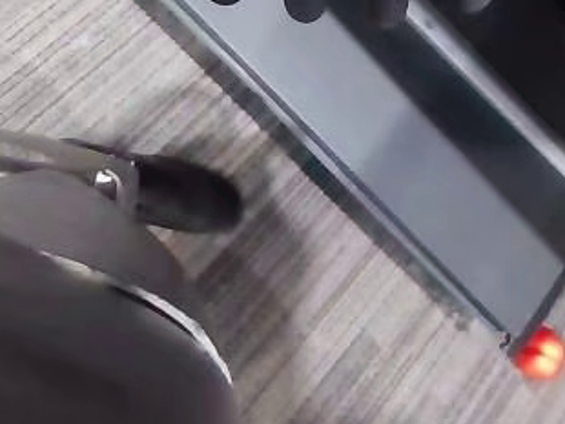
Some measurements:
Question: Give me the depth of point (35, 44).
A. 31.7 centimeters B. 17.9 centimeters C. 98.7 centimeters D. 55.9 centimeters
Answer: D.

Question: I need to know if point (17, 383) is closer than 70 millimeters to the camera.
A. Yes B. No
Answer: B.

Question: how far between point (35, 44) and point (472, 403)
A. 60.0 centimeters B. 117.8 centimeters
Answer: A.

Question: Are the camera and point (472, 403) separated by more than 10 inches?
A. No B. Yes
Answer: B.

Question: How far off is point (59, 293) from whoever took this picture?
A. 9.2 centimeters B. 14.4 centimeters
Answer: B.

